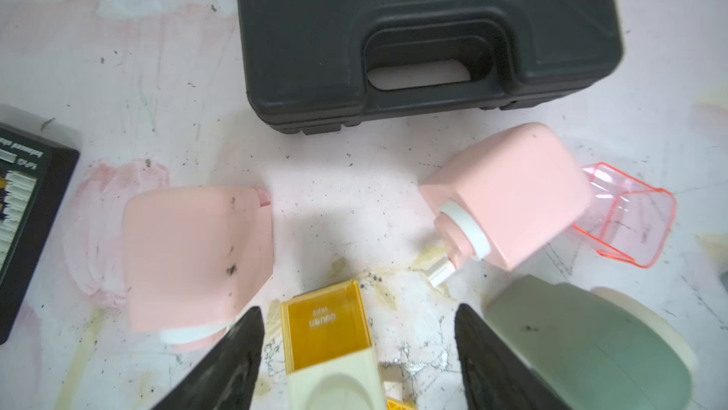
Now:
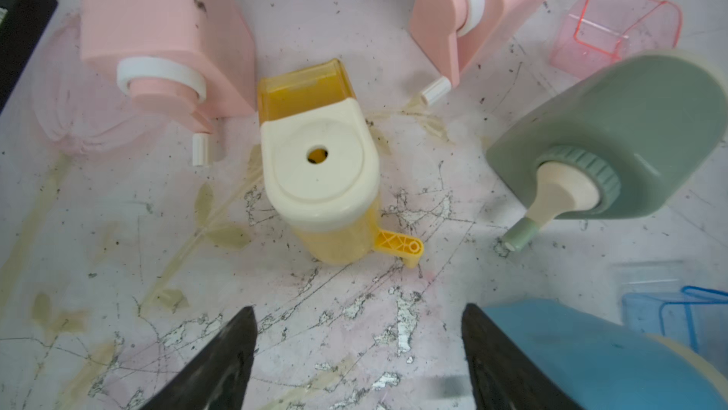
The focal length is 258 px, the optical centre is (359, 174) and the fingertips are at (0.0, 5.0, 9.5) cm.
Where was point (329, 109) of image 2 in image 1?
[347, 360]
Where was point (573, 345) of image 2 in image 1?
out of view
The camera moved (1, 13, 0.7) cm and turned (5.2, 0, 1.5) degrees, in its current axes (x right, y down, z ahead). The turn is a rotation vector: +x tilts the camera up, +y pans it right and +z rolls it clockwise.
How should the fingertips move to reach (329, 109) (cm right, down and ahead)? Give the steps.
In image 1: (347, 360)
Lens distortion: small
With the camera's turn undone = (347, 360) rotated by (-5.2, 0, -1.5) degrees = (352, 398)
Shift in y = 398 - 109 = 289 px
Pixels from centre = 398 - 174 = 224 px
Depth = (focal length * move down - pixels from centre * move ahead) / shift = (258 * 13 - 224 * 0.7) / 289 = (3354 - 156.8) / 289 = 3197.2 / 289 = 11.1 cm
Right of the camera ~ -1.3 cm
Down from the camera ~ -2.6 cm
From the fingertips = (right, down, depth) - fingertips = (-1.3, -2.6, 11.1) - (0.0, 5.0, 9.5) = (-1.3, -7.6, 1.6) cm
Between the fingers? no
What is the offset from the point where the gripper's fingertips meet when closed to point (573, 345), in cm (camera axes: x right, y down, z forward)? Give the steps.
In image 1: out of view, so can't triangulate
Estimated depth ~ 11.2 cm
Right of the camera ~ 9.3 cm
Down from the camera ~ 7.0 cm
From the fingertips = (right, down, depth) - fingertips = (9.3, 7.0, 11.2) - (0.0, 5.0, 9.5) = (9.3, 2.0, 1.7) cm
Between the fingers? no
